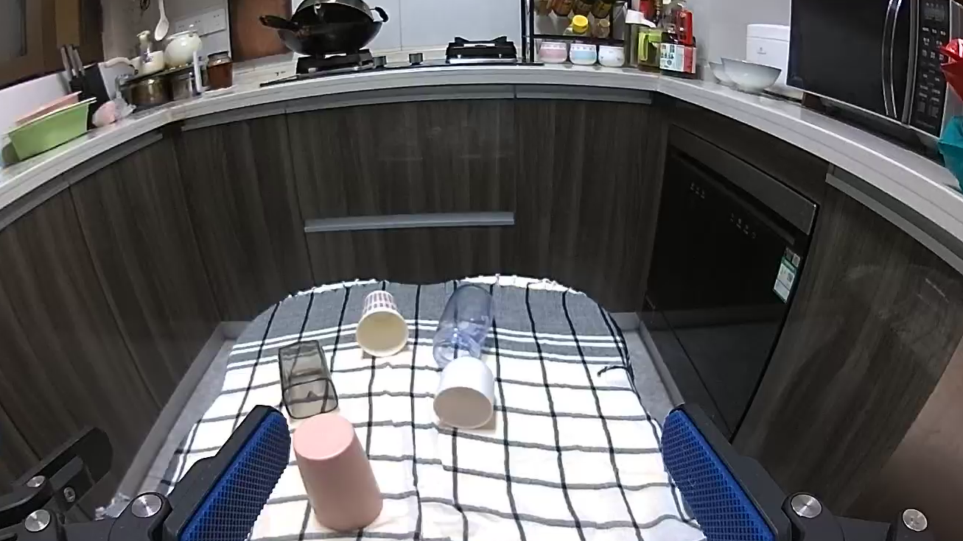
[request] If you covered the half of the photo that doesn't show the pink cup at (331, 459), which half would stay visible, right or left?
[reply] left
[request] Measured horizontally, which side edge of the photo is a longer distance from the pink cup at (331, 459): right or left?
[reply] right
